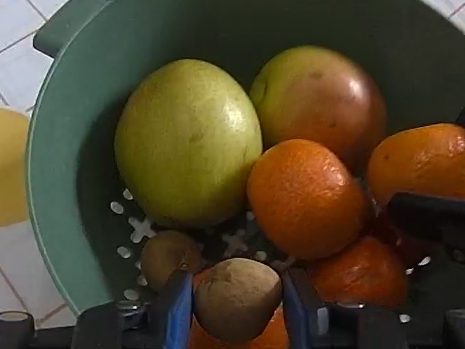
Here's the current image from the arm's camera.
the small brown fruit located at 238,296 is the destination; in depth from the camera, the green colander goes closer
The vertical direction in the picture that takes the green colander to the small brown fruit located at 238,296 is down.
